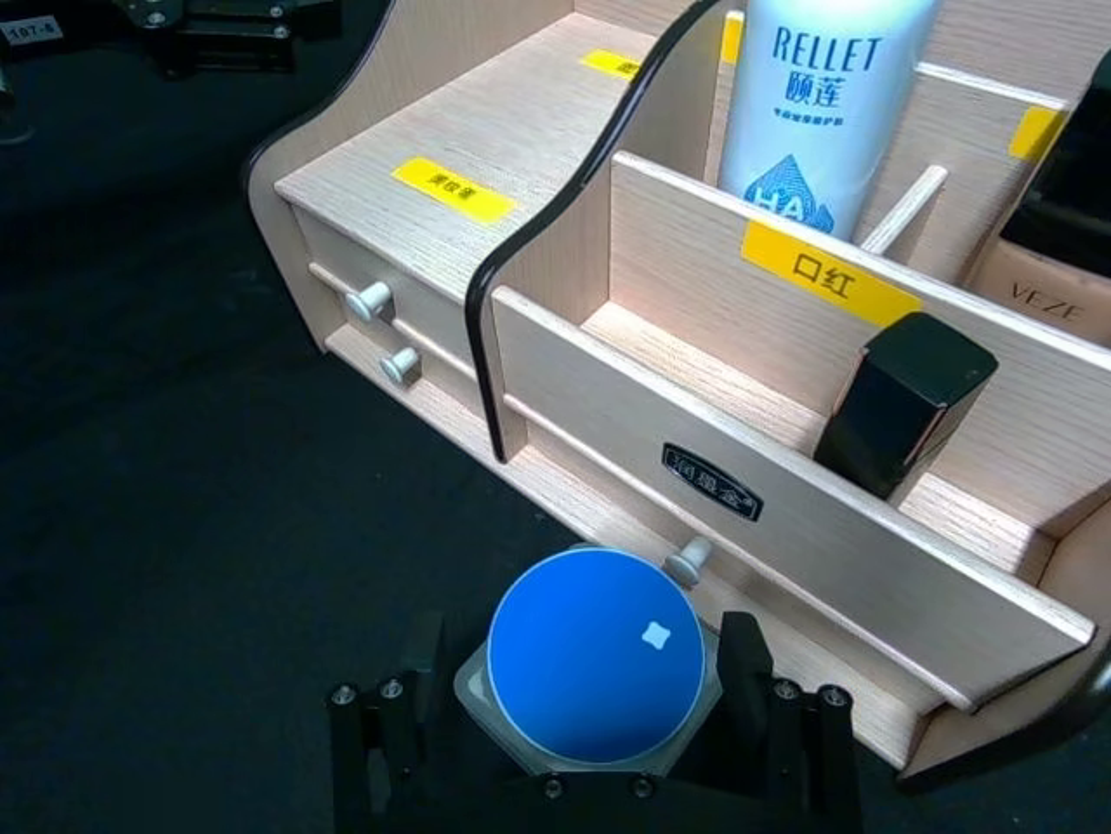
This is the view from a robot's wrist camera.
Input: will need to grip the blue-lidded watermelon frost jar seen at (x=596, y=657), how wide is it
(in centimetres)
Output: 5.3
